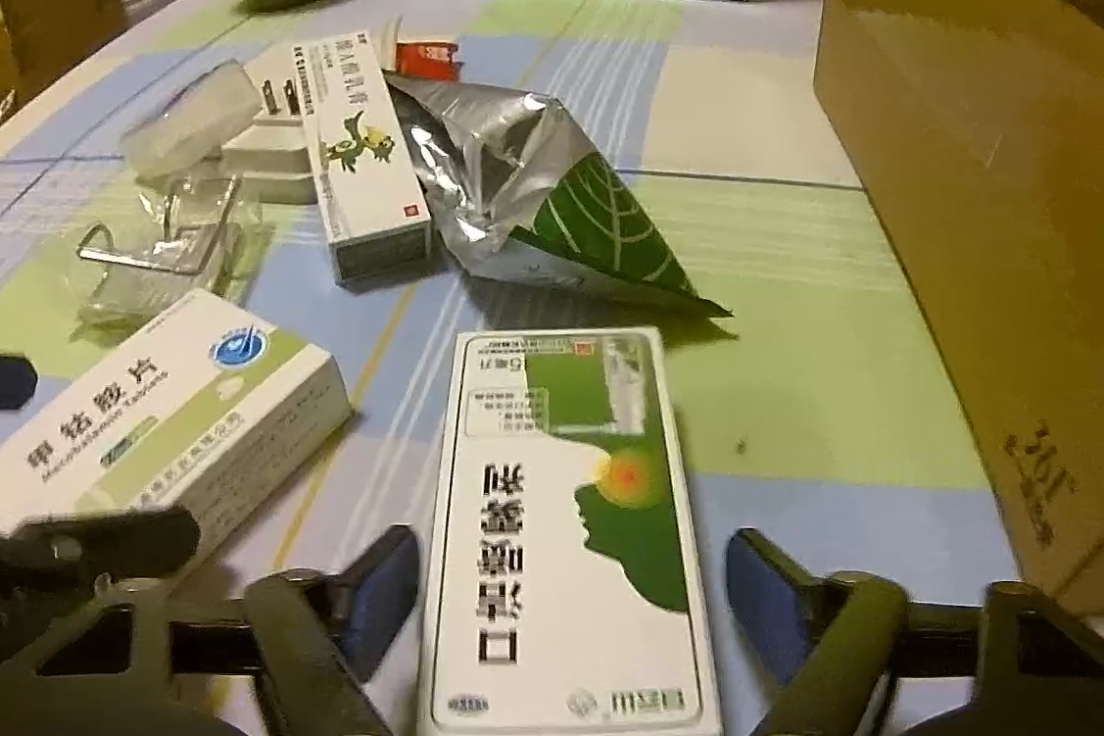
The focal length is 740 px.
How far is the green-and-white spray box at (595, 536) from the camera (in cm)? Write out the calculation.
Real size: about 4.8 cm
Opposite edges: (431, 541), (694, 534)
Apparent size = sqrt((694 - 431)^2 + (541 - 534)^2) = 263 px
Distance = focal length * real size / apparent size = 740 * 4.8 / 263 = 13.5 cm
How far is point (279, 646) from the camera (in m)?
0.075
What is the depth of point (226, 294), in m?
0.265
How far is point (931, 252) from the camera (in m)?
0.238
